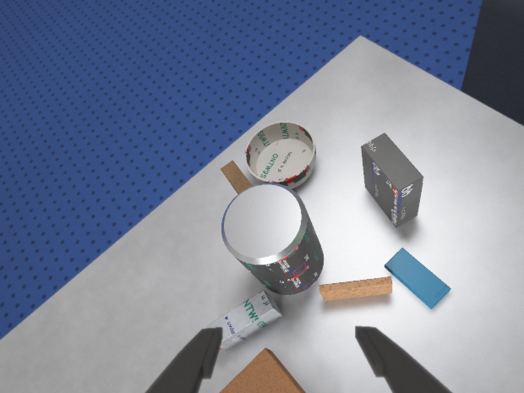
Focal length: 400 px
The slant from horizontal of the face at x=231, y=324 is 0 degrees.
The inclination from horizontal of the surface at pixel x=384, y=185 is 90 degrees.
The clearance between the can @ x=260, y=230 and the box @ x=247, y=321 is 0.5 centimetres.
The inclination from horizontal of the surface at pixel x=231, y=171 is 0 degrees.
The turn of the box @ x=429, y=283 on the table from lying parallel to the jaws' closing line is 50 degrees.
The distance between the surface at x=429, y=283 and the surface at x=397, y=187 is 10.0 centimetres.
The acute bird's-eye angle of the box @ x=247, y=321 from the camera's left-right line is 28 degrees.
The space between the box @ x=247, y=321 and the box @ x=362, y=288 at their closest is 4.5 centimetres.
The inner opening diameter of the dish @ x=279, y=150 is 7.9 centimetres.
